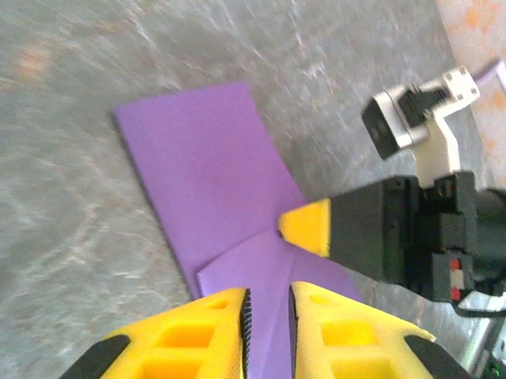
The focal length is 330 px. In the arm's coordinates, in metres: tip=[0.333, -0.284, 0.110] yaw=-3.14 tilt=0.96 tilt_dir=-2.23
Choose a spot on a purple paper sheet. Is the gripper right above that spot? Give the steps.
Purple paper sheet: at (219, 184)
Going straight down, the gripper lands at: (144, 285)
Error right in the picture ≈ 0.041 m
Error up in the picture ≈ 0.058 m
Picture right, in the arm's axes = (cos(yaw), sin(yaw)) = (cos(-3.14), sin(-3.14)) = (-1.000, -0.002)
Picture up, in the arm's axes = (-sin(yaw), cos(yaw)) = (0.002, -1.000)
Move = error right × picture right + error up × picture up = 0.041 × (-1.000, -0.002) + 0.058 × (0.002, -1.000) = (-0.041, -0.058) m
New position = tip + move = (0.333, -0.284) + (-0.041, -0.058) = (0.292, -0.342) m
Length of the move = √((-0.041)² + (-0.058)²) = 0.071 m
Lined up (within 0.02 m)? 0.071 ≥ 0.02, so no
